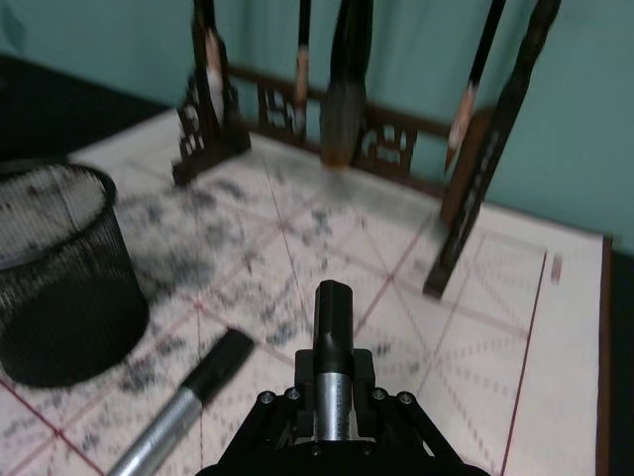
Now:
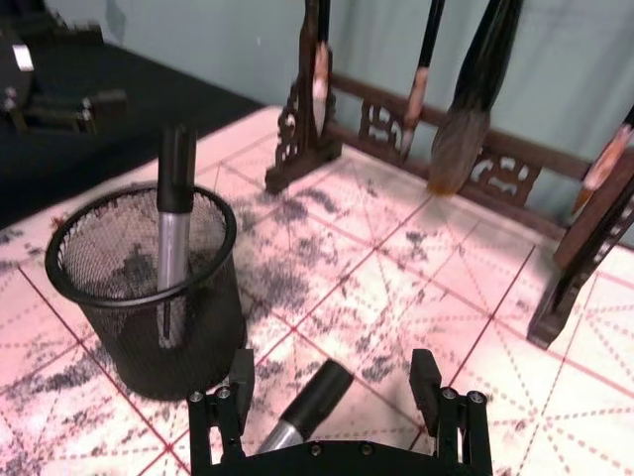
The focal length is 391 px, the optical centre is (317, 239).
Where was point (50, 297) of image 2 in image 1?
out of view
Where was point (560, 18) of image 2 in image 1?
out of view
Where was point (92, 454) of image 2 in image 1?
out of view
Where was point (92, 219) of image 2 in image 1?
out of view
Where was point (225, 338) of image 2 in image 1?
[118, 315]
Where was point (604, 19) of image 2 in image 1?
out of view
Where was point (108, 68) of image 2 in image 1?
out of view
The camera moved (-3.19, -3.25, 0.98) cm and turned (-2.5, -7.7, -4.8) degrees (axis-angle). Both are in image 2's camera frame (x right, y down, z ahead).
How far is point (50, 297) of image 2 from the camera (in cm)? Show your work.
Match in image 1: out of view, so can't triangulate
Depth ≈ 27.8 cm
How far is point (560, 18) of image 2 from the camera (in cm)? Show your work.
Match in image 1: out of view, so can't triangulate
Depth ≈ 29.2 cm
